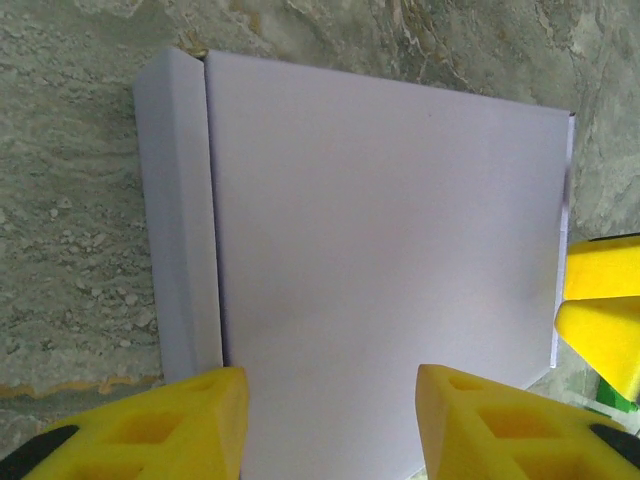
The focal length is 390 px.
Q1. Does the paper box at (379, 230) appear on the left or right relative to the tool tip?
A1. Right.

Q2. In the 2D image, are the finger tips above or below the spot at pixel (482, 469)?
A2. Above.

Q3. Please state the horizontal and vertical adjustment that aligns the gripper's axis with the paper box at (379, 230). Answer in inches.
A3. Right 0.6 inches, up 0.9 inches.

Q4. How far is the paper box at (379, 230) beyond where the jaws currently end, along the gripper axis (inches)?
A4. 1.6 inches.

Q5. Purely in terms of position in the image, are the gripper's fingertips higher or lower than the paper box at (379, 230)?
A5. Lower.

